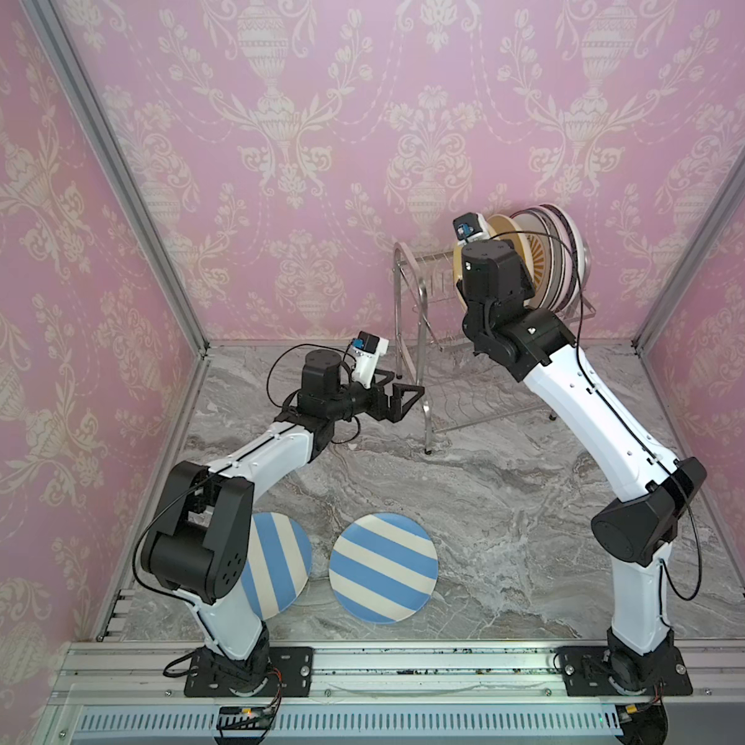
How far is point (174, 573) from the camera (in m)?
0.480
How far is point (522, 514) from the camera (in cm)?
93.1
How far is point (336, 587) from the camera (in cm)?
83.7
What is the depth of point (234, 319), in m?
1.220
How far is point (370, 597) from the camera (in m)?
0.830
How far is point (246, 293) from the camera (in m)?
1.154
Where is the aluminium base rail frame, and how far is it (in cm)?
(407, 691), 74.3 cm
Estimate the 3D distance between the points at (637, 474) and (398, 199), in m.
0.720
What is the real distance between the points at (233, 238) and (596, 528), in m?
0.922
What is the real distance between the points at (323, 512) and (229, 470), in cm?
45.1
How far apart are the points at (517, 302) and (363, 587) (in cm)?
57.8
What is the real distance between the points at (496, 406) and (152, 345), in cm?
81.4
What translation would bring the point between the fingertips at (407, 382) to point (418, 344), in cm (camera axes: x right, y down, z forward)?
1.9, -7.2, -1.9
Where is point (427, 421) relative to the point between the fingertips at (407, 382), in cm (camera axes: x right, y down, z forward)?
4.2, 7.8, 6.5
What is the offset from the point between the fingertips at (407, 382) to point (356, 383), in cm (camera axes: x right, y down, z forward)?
-9.1, 0.3, -7.3
